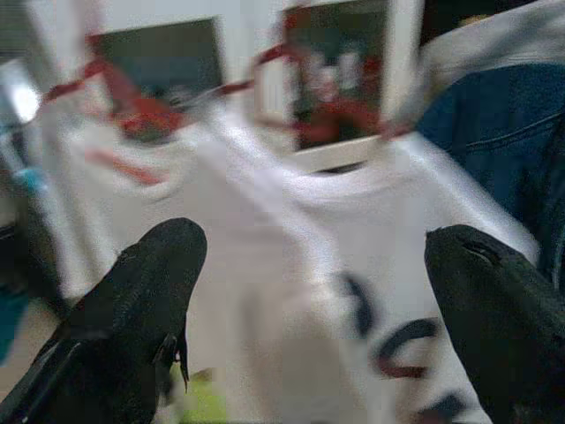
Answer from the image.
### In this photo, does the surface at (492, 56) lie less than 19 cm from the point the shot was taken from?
No

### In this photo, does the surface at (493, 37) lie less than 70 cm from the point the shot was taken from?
Yes

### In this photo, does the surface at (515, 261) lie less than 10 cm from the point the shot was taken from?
Yes

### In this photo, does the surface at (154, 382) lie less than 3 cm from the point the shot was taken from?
No

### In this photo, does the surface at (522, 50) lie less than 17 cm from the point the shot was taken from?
No

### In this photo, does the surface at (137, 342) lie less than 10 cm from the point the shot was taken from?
Yes

